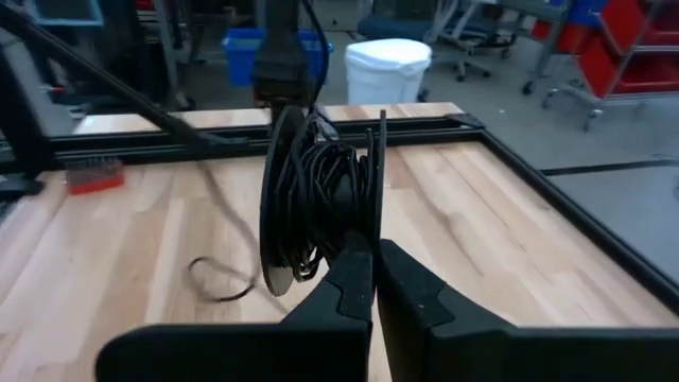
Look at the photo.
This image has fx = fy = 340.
how far past point 380,356 is point 536,161, depth-wise
[centimeters] -> 186 centimeters
how far past point 185,344 is point 370,87, depth-wise
[centimeters] -> 163 centimeters
how far past point 456,178 is point 550,57, depth-wise
[centimeters] -> 245 centimeters
